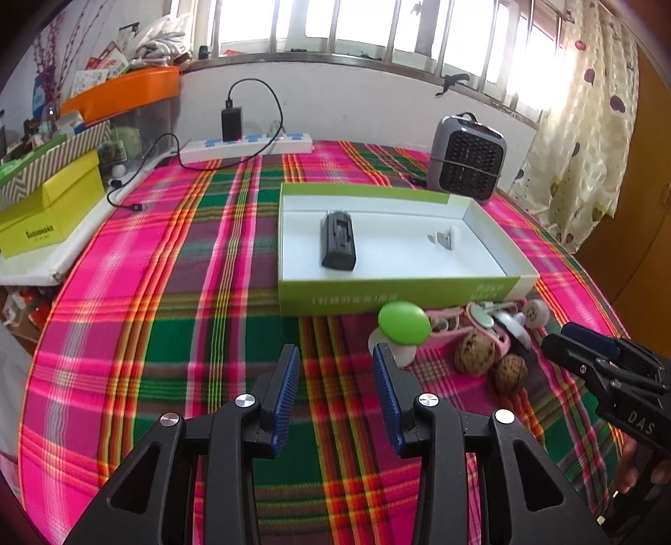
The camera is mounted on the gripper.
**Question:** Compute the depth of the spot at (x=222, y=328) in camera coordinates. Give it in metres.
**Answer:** Maybe 0.164 metres.

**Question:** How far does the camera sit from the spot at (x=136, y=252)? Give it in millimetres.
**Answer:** Somewhere near 206 millimetres.

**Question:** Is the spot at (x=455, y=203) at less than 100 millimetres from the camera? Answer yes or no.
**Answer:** no

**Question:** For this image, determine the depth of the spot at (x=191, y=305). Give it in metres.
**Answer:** Close to 0.173 metres.

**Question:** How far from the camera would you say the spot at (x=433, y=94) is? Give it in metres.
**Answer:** The depth is 0.485 metres.

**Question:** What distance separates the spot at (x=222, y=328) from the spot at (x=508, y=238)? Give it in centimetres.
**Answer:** Roughly 28.7 centimetres.

